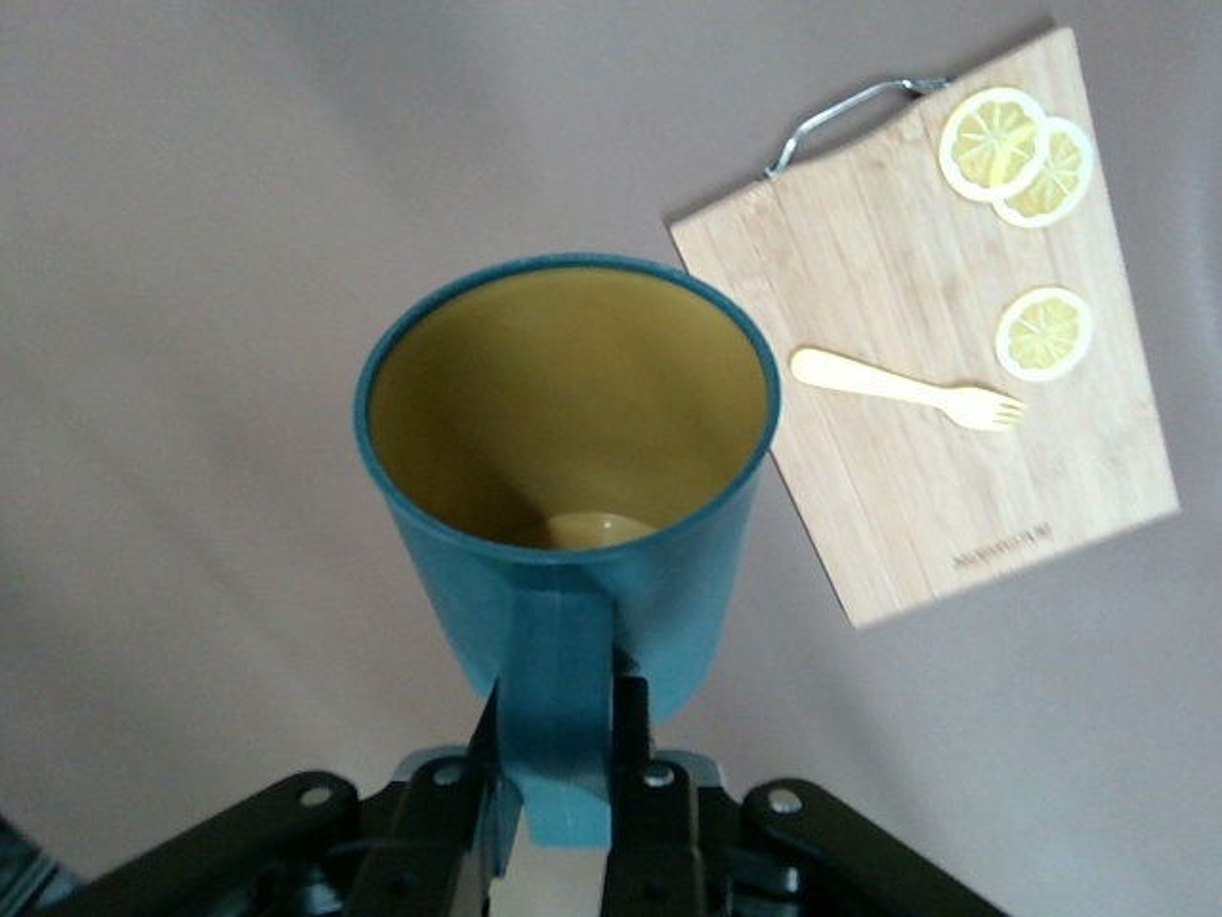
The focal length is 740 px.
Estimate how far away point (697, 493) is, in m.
0.197
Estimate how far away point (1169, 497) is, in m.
0.514
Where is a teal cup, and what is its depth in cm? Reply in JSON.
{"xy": [566, 415], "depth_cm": 19.3}
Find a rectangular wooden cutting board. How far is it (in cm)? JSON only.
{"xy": [854, 256], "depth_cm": 44.8}
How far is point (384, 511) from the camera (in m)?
0.550
